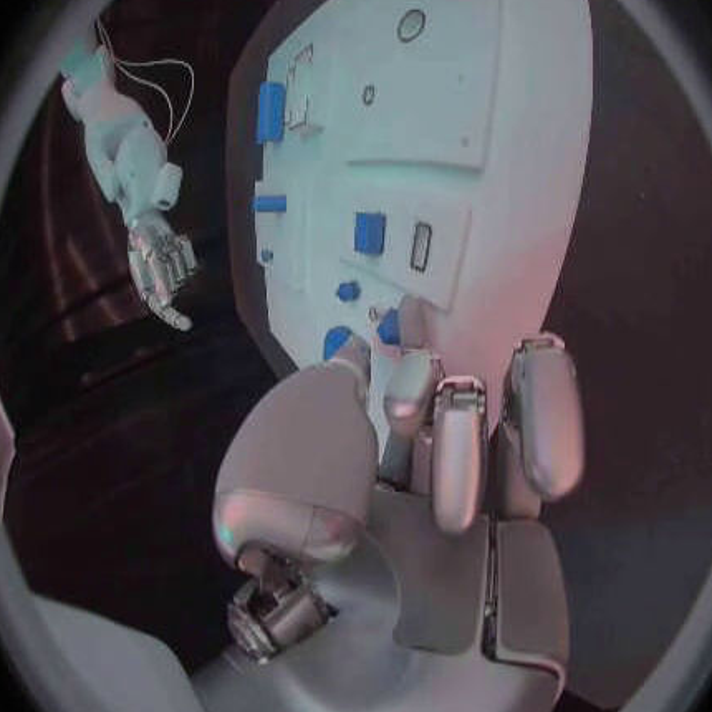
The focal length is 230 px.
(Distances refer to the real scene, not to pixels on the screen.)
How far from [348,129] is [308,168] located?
2.73 inches

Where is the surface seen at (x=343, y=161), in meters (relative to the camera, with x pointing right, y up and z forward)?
(-0.012, 0.132, 0.161)

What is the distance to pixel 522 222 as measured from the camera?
0.086 meters

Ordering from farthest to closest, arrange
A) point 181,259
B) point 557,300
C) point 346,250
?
point 181,259, point 346,250, point 557,300

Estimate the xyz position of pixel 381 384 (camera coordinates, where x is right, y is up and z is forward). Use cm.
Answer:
(2.3, -2.1, 19.6)

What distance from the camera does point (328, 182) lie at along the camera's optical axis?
181 millimetres

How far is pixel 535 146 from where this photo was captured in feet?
0.222

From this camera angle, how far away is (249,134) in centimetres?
31.9

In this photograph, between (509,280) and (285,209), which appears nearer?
(509,280)

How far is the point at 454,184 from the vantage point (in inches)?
4.16

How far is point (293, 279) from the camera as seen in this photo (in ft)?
0.850

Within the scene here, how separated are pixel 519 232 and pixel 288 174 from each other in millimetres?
251

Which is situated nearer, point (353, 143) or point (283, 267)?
point (353, 143)

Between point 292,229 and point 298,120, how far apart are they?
0.319 feet

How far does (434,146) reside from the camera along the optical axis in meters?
0.101

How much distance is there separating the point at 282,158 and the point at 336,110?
4.70 inches

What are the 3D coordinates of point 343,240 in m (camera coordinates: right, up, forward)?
(-0.011, 0.079, 0.181)

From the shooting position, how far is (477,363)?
12.5cm

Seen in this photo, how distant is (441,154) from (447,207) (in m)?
0.025

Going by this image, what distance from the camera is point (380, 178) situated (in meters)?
0.140

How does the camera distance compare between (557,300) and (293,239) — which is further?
(293,239)

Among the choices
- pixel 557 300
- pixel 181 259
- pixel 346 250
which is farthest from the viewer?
pixel 181 259

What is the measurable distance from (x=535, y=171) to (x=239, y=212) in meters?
0.567
